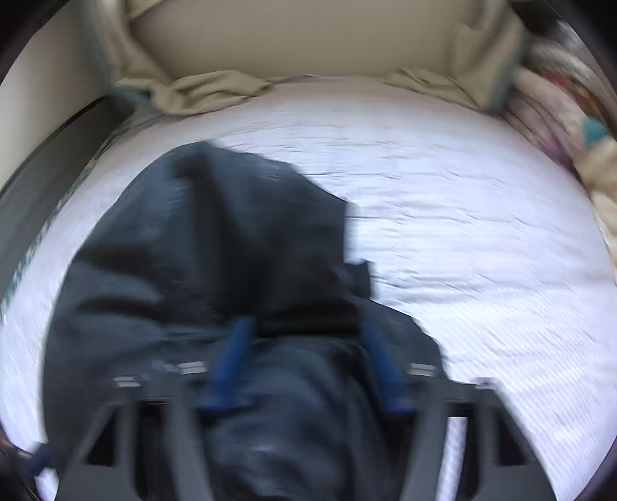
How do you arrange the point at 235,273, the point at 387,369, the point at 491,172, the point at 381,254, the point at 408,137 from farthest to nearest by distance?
1. the point at 408,137
2. the point at 491,172
3. the point at 381,254
4. the point at 235,273
5. the point at 387,369

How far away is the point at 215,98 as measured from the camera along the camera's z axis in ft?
1.705

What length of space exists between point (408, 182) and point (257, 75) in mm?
689

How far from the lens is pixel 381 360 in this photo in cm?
7.8

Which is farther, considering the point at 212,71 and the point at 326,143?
the point at 212,71

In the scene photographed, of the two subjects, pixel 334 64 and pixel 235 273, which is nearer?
pixel 235 273

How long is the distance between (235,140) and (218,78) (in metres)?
0.406

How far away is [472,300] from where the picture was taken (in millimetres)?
160

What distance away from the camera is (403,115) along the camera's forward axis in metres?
0.368

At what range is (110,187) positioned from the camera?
1.289 feet

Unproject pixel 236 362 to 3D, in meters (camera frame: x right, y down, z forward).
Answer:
(-0.025, 0.037, 0.081)

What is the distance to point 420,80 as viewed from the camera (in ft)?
1.527

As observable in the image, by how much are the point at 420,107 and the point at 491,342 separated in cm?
49.4

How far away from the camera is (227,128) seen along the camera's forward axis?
412mm

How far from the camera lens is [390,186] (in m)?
0.252

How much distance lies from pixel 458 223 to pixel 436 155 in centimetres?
13.9

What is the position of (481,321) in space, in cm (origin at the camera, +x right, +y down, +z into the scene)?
(14.0, 4.5, 14.9)
